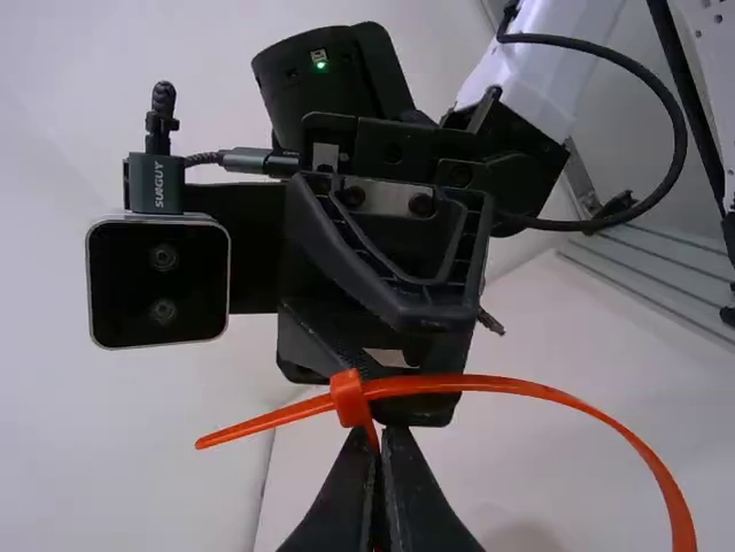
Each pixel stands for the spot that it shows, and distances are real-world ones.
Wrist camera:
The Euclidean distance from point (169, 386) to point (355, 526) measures 30 inches.
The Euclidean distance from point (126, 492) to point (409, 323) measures 23 inches.
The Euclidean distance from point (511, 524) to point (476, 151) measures 16 inches.
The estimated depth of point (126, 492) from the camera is 21 inches.
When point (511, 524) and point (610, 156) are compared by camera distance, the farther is point (610, 156).
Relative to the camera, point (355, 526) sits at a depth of 2 inches.
